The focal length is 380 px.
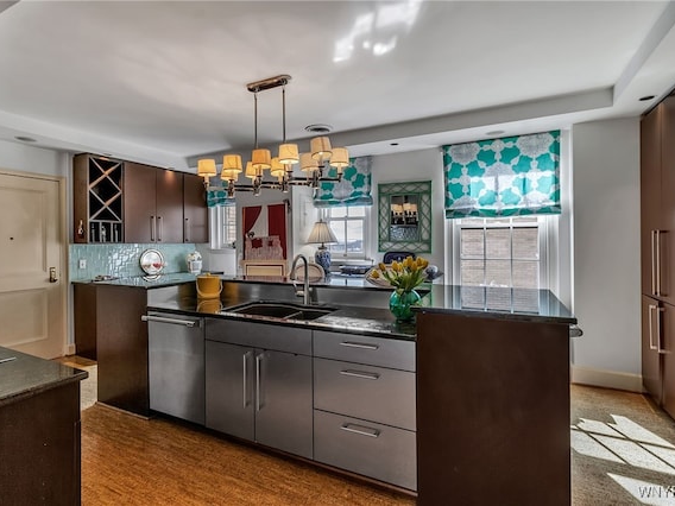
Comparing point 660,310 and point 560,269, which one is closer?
point 660,310

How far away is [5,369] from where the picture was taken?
1.28m

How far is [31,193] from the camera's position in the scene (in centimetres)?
411

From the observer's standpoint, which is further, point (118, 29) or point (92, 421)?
point (92, 421)

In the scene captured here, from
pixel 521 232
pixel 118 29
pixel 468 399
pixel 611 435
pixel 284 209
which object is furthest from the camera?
pixel 284 209

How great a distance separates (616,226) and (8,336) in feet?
20.2

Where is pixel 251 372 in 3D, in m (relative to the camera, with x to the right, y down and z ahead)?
(-0.53, 0.73, 2.30)

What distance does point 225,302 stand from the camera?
9.76ft

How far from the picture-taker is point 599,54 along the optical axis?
255 centimetres

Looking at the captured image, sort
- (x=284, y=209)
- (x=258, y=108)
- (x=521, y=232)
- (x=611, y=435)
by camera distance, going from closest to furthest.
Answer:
(x=611, y=435) < (x=258, y=108) < (x=521, y=232) < (x=284, y=209)

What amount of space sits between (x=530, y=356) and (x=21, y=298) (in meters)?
4.93

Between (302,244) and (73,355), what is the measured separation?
123 inches

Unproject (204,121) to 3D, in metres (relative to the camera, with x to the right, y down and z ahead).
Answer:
(-1.35, -1.34, 3.81)

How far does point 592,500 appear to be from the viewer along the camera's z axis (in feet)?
6.46

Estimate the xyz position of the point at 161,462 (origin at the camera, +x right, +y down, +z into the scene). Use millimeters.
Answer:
(-1056, 1253, 2225)

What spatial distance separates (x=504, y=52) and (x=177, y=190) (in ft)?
14.9

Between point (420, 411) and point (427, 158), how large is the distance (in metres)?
3.32

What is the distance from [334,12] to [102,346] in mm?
2919

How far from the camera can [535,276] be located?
4084 millimetres

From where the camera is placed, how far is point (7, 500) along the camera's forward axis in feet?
3.72

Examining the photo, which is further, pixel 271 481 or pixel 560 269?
pixel 560 269

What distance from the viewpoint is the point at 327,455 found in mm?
2095

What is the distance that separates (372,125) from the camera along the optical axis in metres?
4.03
